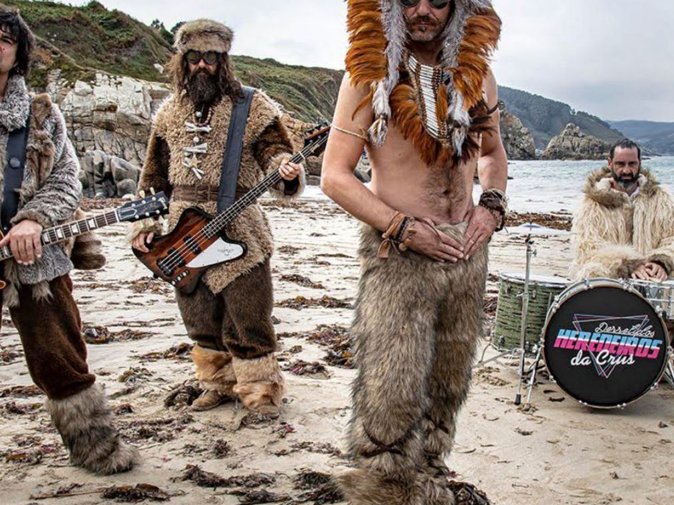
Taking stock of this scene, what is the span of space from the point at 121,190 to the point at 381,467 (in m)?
21.3

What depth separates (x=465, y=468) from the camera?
13.0 feet

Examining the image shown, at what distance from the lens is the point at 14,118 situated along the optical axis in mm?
3685

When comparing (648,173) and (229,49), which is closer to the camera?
(229,49)

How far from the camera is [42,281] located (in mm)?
3672

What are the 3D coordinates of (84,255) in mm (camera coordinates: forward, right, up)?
(3975, -1341, -13)

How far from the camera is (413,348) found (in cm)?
271

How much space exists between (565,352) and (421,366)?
2553mm

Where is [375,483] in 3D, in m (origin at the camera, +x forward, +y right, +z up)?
(2.70, 0.15, -0.87)

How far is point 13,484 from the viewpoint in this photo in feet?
12.3

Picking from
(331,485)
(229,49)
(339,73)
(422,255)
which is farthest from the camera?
(339,73)

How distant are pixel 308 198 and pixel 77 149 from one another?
8.75 metres

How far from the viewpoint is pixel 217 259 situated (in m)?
4.72

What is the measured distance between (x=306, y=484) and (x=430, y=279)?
152cm

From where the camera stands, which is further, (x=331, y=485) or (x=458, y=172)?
(x=331, y=485)

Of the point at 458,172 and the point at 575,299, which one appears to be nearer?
the point at 458,172

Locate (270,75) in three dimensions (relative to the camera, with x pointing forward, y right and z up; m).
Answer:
(59.40, -5.43, 14.56)

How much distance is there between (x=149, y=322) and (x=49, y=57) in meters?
3.50

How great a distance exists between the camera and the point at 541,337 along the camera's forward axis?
5.11 meters

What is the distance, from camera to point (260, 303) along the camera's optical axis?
4.82 meters

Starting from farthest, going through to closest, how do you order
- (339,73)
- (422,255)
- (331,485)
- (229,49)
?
(339,73) > (229,49) > (331,485) > (422,255)

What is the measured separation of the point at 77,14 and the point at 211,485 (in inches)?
1506

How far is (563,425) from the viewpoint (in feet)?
15.5
